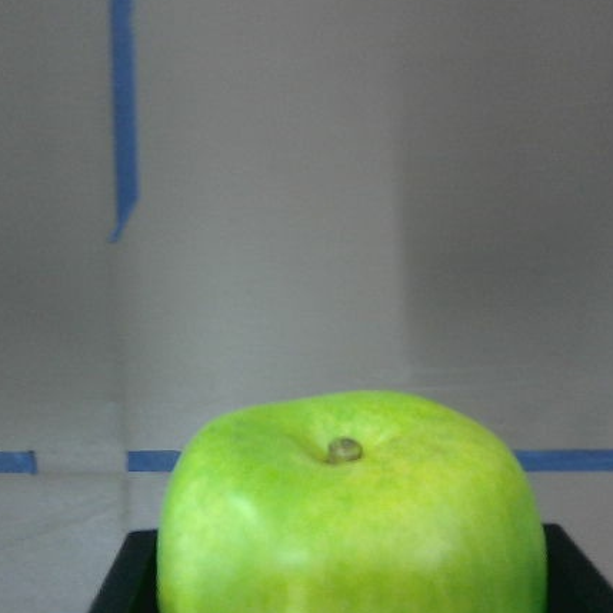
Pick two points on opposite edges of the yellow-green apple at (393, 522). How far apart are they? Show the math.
Actual size ≈ 8.3 cm
Opposite edges: (160, 522), (539, 522)
Size in the image = 539 − 160 = 379 px
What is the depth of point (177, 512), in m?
0.143
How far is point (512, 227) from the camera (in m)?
0.274
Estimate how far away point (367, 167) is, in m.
0.275
